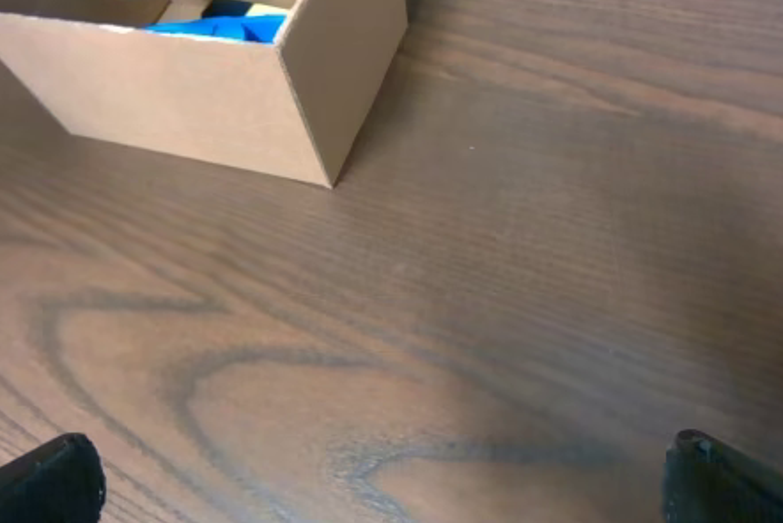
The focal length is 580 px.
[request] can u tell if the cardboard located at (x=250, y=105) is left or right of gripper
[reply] I'm going with left.
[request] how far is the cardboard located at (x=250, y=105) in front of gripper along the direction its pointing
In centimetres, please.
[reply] Approximately 21.2 cm.
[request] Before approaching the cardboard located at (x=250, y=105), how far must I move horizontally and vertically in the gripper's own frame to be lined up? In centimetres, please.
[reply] You'd move 6.2 cm left and 2.8 cm up.
